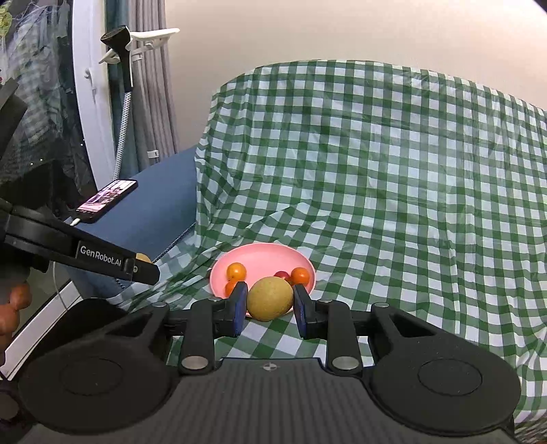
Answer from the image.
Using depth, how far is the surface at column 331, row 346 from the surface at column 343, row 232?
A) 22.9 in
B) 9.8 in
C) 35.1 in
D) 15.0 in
A) 22.9 in
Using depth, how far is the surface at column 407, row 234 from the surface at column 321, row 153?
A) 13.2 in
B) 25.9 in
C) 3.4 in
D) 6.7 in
A) 13.2 in
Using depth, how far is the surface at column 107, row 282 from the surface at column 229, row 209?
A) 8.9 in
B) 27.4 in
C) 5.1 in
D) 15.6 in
D) 15.6 in
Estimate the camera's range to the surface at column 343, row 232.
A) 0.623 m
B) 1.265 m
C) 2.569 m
A) 0.623 m
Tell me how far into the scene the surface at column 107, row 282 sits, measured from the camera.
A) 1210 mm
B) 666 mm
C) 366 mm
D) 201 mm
C) 366 mm
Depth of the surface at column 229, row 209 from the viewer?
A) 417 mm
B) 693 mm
B) 693 mm
